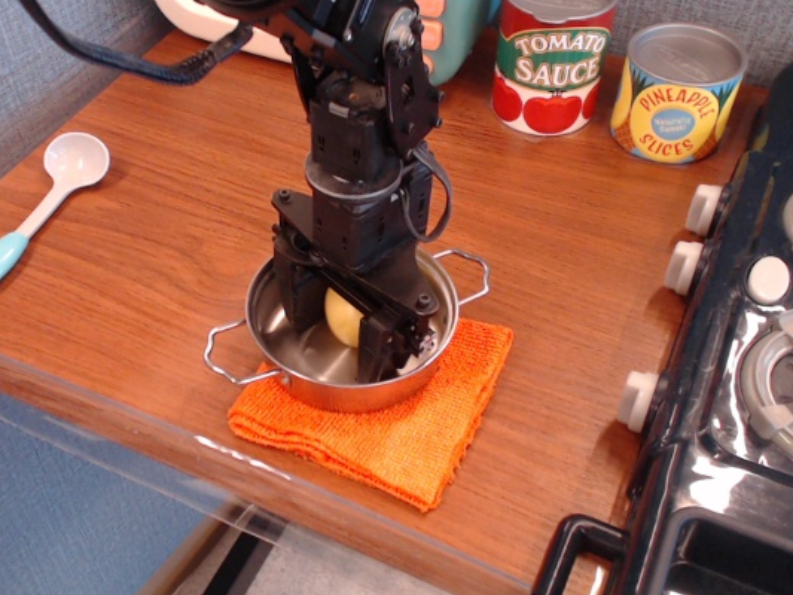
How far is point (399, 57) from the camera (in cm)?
31.3
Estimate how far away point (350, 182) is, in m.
0.358
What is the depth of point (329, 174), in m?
0.362
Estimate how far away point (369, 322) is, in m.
0.390
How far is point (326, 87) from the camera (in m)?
0.346
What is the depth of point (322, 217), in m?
0.384
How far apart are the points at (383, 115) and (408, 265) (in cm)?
7.7
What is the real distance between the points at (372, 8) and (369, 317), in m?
0.146
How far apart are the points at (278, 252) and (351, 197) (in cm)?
7.9
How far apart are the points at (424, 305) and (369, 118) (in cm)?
8.4
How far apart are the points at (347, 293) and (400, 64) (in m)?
0.125
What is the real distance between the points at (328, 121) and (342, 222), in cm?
4.6
